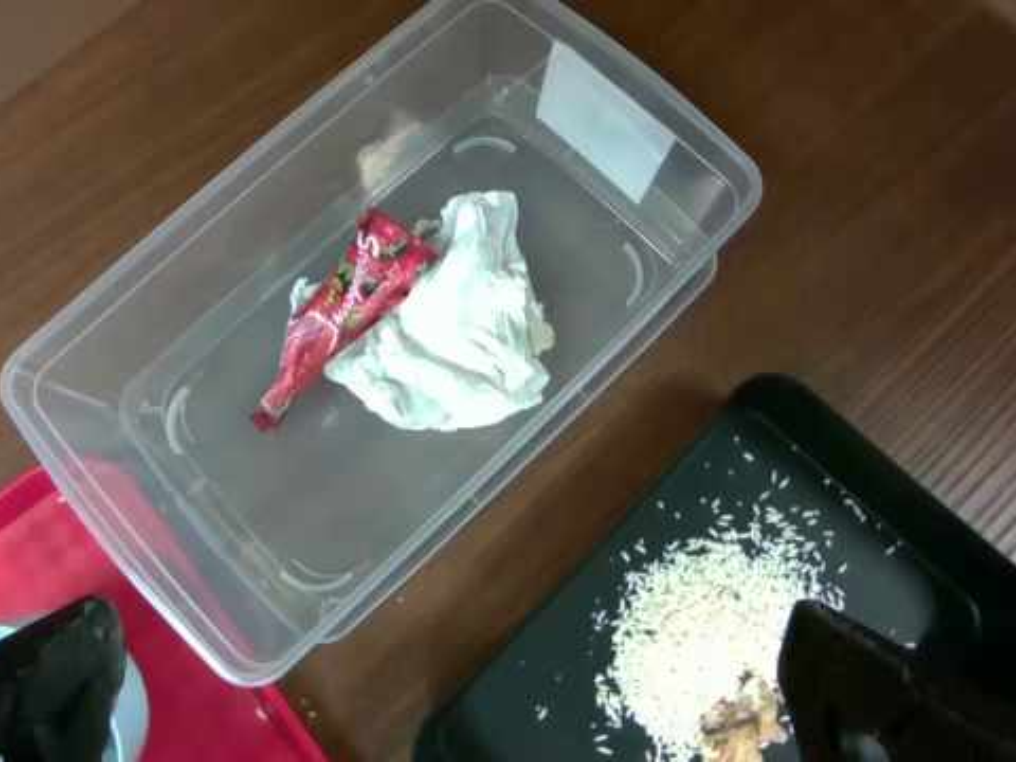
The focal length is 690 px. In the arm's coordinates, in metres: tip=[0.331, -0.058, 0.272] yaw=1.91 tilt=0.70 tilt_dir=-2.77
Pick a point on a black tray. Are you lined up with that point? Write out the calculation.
Black tray: at (938, 593)
Where the gripper would land if lowered straight down: (467, 585)
Error right in the picture: about 0.250 m
Error up in the picture: about -0.003 m
Picture right, in the arm's axes = (cos(yaw), sin(yaw)) = (cos(1.91), sin(1.91)) = (-0.333, 0.943)
Picture up, in the arm's axes = (-sin(yaw), cos(yaw)) = (-0.943, -0.333)
Move = error right * picture right + error up * picture up = 0.250 * (-0.333, 0.943) + (-0.003) * (-0.943, -0.333) = (-0.080, 0.237) m
Goal = tip + move = (0.331, -0.058) + (-0.080, 0.237) = (0.251, 0.179) m
Distance to move = sqrt((-0.080)^2 + 0.237^2) = 0.250 m
Lined up (within 0.02 m)? 0.250 >= 0.02, so no
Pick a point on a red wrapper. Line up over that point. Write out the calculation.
Red wrapper: at (384, 261)
Where the gripper would land if lowered straight down: (467, 585)
Error right in the picture: about -0.045 m
Error up in the picture: about 0.172 m
Picture right, in the arm's axes = (cos(yaw), sin(yaw)) = (cos(1.91), sin(1.91)) = (-0.333, 0.943)
Picture up, in the arm's axes = (-sin(yaw), cos(yaw)) = (-0.943, -0.333)
Move = error right * picture right + error up * picture up = -0.045 * (-0.333, 0.943) + 0.172 * (-0.943, -0.333) = (-0.147, -0.100) m
Goal = tip + move = (0.331, -0.058) + (-0.147, -0.100) = (0.184, -0.158) m
Distance to move = sqrt((-0.147)^2 + (-0.100)^2) = 0.178 m
Already lined up (within 0.02 m)? 0.178 >= 0.02, so no
